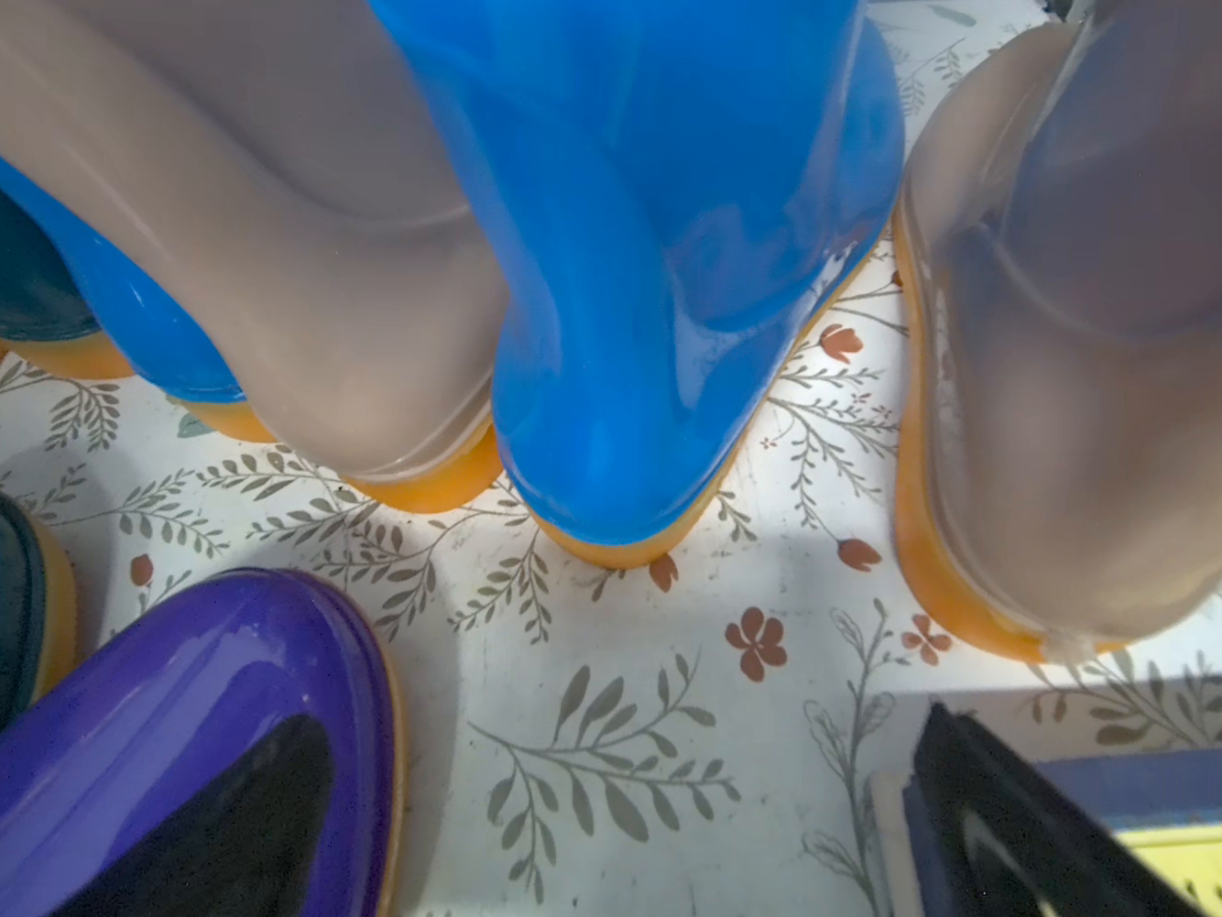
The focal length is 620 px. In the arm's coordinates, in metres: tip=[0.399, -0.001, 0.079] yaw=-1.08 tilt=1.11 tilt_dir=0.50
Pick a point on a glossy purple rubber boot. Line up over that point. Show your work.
Glossy purple rubber boot: at (176, 816)
Where the gripper would land: (638, 805)
Gap right in the picture ~ -0.054 m
Gap up in the picture ~ -0.011 m
Picture right, in the arm's axes = (cos(yaw), sin(yaw)) = (cos(-1.08), sin(-1.08)) = (0.471, -0.882)
Picture up, in the arm's axes = (-sin(yaw), cos(yaw)) = (0.882, 0.471)
Move = gap right * picture right + gap up * picture up = -0.054 * (0.471, -0.882) + (-0.011) * (0.882, 0.471) = (-0.035, 0.042) m
New position = tip + move = (0.399, -0.001) + (-0.035, 0.042) = (0.364, 0.041) m
Length of the move = sqrt((-0.035)**2 + 0.042**2) = 0.055 m
Lined up before the move (within 0.02 m)? 0.055 >= 0.02, so no
